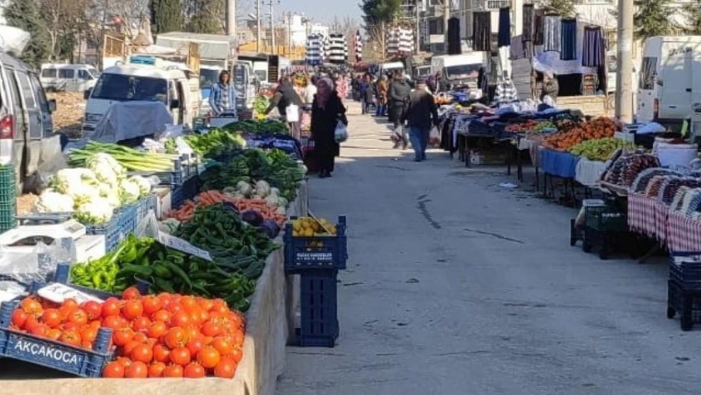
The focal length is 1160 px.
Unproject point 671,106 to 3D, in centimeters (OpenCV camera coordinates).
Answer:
(726, -206, 2608)

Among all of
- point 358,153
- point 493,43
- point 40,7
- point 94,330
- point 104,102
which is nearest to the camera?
point 94,330

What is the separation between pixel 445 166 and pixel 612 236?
12.4 metres

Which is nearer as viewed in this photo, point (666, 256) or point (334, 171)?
point (666, 256)

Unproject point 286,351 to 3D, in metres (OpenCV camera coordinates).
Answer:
(-0.47, 1.12, 8.44)

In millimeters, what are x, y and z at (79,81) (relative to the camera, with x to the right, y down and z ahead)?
(-11943, -5116, 51216)

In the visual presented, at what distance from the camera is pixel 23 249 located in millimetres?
6930

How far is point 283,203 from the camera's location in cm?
1162

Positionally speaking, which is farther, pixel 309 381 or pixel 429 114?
pixel 429 114

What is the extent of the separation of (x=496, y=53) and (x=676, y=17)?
33.8 meters

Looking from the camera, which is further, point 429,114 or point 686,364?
point 429,114

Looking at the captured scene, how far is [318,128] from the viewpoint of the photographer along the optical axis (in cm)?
2211

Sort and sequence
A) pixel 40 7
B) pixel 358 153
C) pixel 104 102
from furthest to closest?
pixel 40 7
pixel 358 153
pixel 104 102

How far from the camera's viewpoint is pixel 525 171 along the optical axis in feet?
77.1

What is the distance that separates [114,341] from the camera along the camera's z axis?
16.6 feet

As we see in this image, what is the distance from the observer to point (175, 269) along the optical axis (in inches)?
243

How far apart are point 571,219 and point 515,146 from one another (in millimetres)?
7261

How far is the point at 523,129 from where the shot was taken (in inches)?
845

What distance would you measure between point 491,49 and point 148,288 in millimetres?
34122

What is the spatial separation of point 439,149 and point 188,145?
54.0ft

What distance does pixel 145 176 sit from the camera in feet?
39.4

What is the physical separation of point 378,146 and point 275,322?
24.2 metres

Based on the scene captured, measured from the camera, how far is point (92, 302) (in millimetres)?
5409
